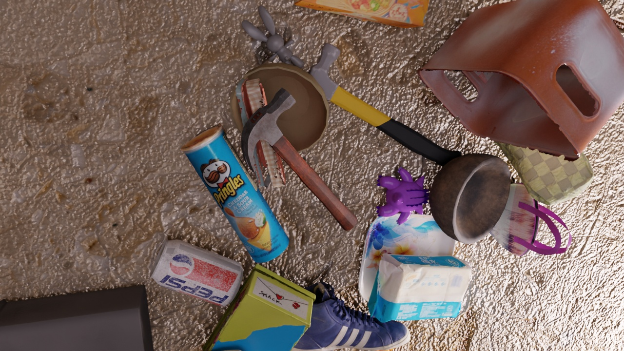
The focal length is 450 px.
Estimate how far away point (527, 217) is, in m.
0.77
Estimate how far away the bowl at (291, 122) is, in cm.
69.5
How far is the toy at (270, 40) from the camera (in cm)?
69.5
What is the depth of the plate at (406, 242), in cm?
86.0
